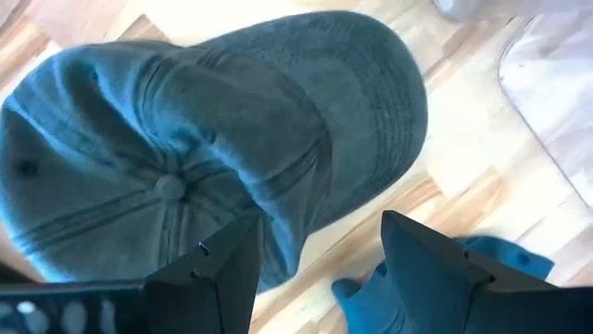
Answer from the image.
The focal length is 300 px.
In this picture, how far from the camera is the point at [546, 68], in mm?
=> Around 240 mm.
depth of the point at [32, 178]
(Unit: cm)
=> About 13.8 cm from the camera.
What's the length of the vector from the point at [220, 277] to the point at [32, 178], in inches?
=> I'd say 5.2 in.
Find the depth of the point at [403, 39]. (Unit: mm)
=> Roughly 215 mm from the viewpoint.
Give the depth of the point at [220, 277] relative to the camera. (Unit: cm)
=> Approximately 6.2 cm.
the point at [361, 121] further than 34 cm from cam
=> nope
